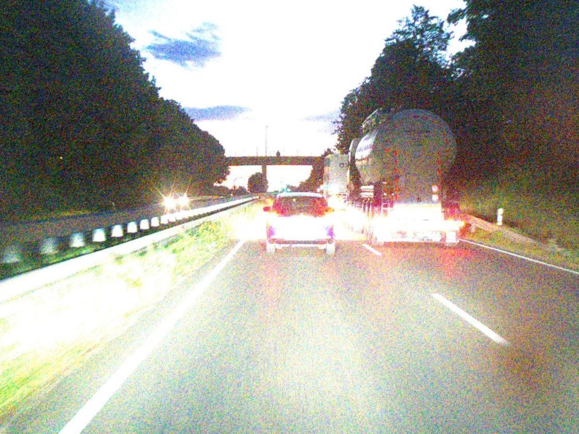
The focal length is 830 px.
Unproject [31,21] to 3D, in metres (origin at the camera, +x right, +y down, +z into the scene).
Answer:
(-14.28, -10.33, 45.91)

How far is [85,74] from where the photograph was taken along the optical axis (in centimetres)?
5980

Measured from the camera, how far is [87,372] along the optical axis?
7053 mm

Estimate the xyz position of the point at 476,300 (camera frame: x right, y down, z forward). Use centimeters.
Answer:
(266, 113, 1177)

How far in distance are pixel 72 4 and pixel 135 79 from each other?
757 centimetres

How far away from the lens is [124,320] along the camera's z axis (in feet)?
30.2

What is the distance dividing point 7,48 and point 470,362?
37.0 metres

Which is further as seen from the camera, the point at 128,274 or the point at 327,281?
the point at 327,281

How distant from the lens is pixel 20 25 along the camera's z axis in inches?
1832

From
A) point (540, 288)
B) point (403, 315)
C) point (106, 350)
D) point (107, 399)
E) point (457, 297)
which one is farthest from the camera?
point (540, 288)

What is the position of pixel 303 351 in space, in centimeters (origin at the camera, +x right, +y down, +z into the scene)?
(14, 124, 807)

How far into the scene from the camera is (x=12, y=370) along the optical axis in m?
6.04

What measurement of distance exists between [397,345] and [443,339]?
0.54 metres

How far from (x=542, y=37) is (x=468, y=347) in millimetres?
20147

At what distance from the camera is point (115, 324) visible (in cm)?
896

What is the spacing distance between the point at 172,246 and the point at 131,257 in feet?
14.6

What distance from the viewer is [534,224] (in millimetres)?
29506

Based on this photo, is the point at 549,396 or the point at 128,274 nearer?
the point at 549,396

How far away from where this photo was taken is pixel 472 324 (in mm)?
9702

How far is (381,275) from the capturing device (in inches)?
598

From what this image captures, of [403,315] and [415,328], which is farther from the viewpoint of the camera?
[403,315]

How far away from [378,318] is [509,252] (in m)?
12.1

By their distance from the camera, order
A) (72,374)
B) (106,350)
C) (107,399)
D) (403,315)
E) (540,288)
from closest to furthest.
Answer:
(107,399), (72,374), (106,350), (403,315), (540,288)
